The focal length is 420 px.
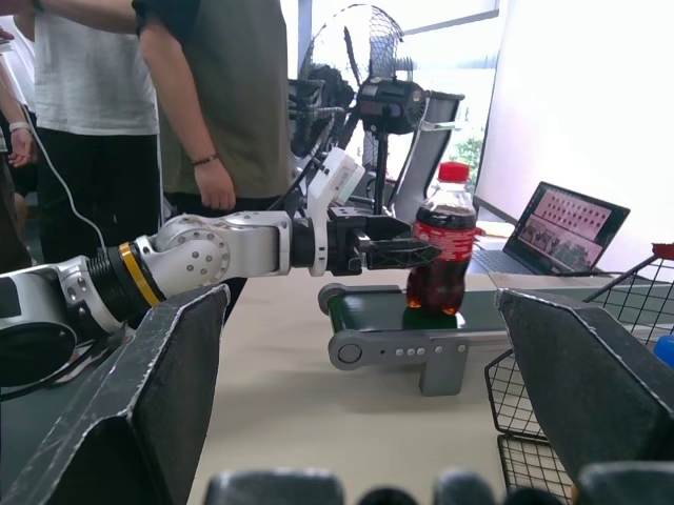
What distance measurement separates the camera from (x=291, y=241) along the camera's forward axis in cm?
37.9

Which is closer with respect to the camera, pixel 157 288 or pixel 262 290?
pixel 157 288

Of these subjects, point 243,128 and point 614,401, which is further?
point 243,128

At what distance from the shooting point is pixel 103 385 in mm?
61

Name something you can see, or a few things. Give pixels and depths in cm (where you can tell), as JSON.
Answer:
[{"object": "bottle", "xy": [439, 254], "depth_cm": 39.7}, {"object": "fan", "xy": [383, 105]}]

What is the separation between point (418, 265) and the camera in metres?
0.399

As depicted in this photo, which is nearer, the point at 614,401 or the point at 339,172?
the point at 614,401

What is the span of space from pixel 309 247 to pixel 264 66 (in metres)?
0.689

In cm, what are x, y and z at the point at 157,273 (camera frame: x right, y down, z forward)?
(-13.7, 1.7, 32.5)

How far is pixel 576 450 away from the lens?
74 mm

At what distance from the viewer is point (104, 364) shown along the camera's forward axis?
0.213 feet

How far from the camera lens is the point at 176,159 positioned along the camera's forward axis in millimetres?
931

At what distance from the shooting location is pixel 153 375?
2.43 inches

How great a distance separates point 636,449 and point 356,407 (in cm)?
35.6

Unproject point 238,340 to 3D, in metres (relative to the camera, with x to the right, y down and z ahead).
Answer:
(-0.110, 0.104, 0.488)

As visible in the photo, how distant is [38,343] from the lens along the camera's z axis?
0.922ft

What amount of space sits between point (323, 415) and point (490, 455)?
147 mm

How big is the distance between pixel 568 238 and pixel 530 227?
127 mm
